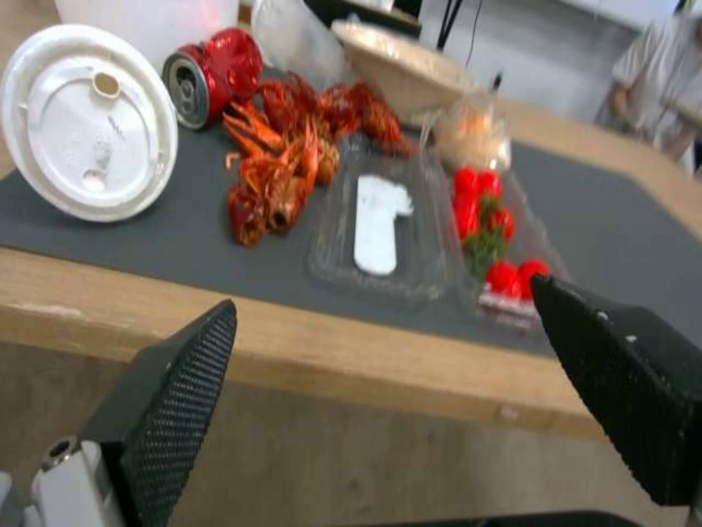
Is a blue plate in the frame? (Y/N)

N.

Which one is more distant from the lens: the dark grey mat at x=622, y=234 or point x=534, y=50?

Farther: point x=534, y=50

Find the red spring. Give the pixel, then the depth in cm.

I'd need a view that shows the red spring, and this one doesn't.

